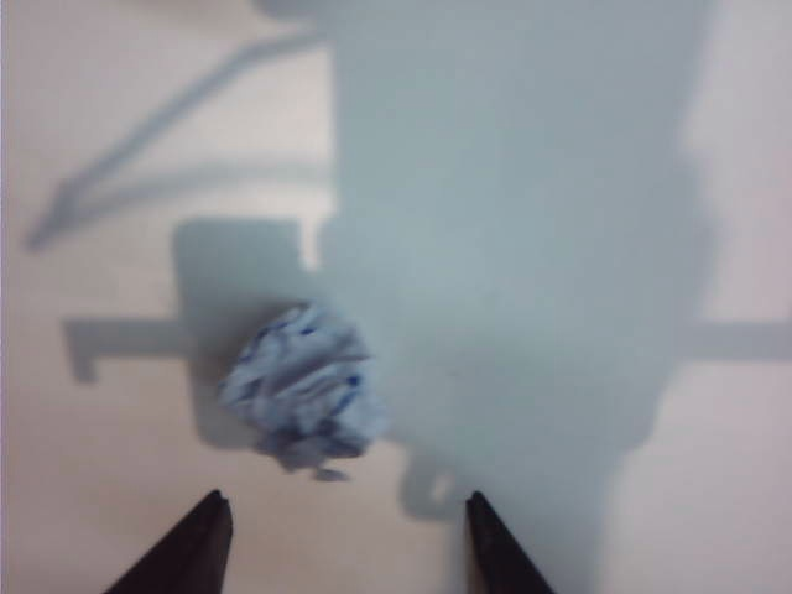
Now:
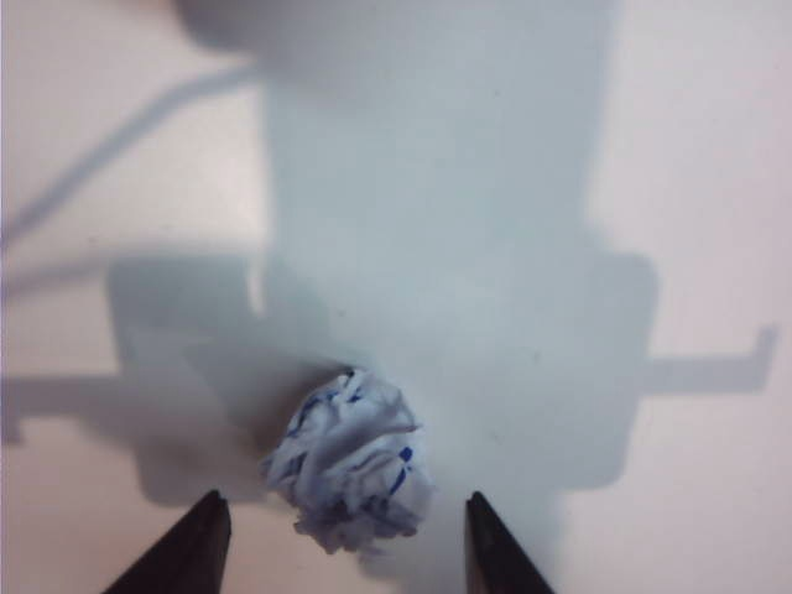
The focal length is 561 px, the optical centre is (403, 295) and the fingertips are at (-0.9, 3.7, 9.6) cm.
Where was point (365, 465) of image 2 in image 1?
[313, 389]
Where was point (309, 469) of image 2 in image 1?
[264, 394]
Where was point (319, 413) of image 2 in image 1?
[270, 342]
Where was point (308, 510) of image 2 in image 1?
[265, 431]
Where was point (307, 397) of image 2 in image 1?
[261, 328]
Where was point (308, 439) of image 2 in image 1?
[261, 366]
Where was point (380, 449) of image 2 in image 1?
[329, 375]
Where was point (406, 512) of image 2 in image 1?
[352, 433]
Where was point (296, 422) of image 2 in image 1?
[249, 350]
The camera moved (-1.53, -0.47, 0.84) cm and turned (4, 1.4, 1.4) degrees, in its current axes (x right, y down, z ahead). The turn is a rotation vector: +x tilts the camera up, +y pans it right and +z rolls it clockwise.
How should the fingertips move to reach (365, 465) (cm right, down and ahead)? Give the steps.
Match in image 1: (313, 389)
Lens distortion: small
With the camera's turn undone = (313, 389) rotated by (-4, -1.4, -1.4) degrees = (300, 433)
Shift in x = 300 − 365 = -65 px
Pixels from centre = 300 − 403 = -103 px
Depth = (focal length × move right − pixels from centre × move ahead) ÷ shift = (561 × (-1.53) − (-103) × 0.84) ÷ (-65) = (-858.33 − (-86.52)) ÷ (-65) = -771.81 ÷ (-65) = 11.9 cm
Right of the camera = (x − centre x) × depth ÷ focal length = (365 − 403) × 11.9 ÷ 561 = -0.8 cm
Down from the camera = (y − centre y) × depth ÷ focal length = (465 − 295) × 11.9 ÷ 561 = 3.6 cm
From the fingertips = (right, down, depth) − fingertips = (-0.8, 3.6, 11.9) − (-0.9, 3.7, 9.6) = (0.1, -0.1, 2.3) cm
Between the fingers? no
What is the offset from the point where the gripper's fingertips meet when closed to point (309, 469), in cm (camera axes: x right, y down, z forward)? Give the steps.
Match in image 1: (264, 394)
Lens distortion: small
With the camera's turn undone = (264, 394) rotated by (-4, -1.4, -1.4) degrees = (250, 439)
Shift in x = 250 − 309 = -59 px
Pixels from centre = 250 − 403 = -153 px
Depth = (focal length × move right − pixels from centre × move ahead) ÷ shift = (561 × (-1.53) − (-153) × 0.84) ÷ (-59) = (-858.33 − (-128.52)) ÷ (-59) = -729.81 ÷ (-59) = 12.4 cm
Right of the camera = (x − centre x) × depth ÷ focal length = (309 − 403) × 12.4 ÷ 561 = -2.1 cm
Down from the camera = (y − centre y) × depth ÷ focal length = (469 − 295) × 12.4 ÷ 561 = 3.8 cm
From the fingertips = (right, down, depth) − fingertips = (-2.1, 3.8, 12.4) − (-0.9, 3.7, 9.6) = (-1.2, 0.1, 2.8) cm
Between the fingers? no
